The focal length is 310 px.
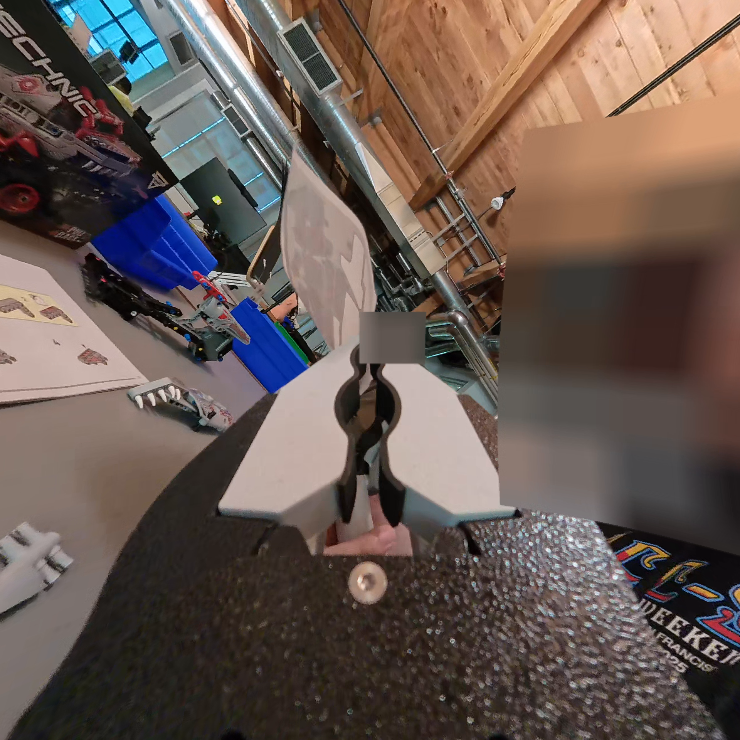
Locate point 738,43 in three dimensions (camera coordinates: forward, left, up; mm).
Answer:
(1549, -1840, 1628)

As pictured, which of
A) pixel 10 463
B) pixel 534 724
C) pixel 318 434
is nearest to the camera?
pixel 534 724

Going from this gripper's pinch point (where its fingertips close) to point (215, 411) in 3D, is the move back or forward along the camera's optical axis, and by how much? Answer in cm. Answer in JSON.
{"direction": "forward", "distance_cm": 16.0}

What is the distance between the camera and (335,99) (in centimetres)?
341.2

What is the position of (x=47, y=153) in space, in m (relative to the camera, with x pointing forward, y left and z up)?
(0.242, 0.251, 0.169)

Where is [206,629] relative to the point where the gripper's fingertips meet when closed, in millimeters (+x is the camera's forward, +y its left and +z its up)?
(-108, 24, -52)

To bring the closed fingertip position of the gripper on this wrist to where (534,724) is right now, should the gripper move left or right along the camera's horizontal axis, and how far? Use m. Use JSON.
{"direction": "right", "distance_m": 0.020}

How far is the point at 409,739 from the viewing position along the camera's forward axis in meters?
0.036

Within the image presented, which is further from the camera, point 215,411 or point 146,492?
point 215,411

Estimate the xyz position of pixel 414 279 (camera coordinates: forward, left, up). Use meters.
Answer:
(4.365, -0.626, 1.271)

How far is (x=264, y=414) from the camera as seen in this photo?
3.52 inches

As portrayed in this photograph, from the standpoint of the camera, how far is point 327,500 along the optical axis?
0.069 m

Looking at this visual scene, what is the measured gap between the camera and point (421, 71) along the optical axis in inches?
123.17

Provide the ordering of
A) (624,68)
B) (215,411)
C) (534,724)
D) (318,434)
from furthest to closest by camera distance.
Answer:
(624,68) > (215,411) > (318,434) > (534,724)

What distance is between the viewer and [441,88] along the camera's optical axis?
10.037 feet

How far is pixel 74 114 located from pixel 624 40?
297.6 centimetres

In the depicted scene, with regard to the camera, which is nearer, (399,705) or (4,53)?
(399,705)

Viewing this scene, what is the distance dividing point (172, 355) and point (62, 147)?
0.209 meters

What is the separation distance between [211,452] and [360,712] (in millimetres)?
59

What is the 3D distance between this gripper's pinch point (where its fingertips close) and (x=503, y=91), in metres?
3.054

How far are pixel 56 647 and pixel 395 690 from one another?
147mm

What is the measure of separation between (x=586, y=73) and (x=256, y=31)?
3447mm

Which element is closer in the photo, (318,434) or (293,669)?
(293,669)

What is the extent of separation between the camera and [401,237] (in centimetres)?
388.1

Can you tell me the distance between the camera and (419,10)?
9.029ft

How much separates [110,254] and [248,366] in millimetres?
339

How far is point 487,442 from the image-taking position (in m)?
0.081
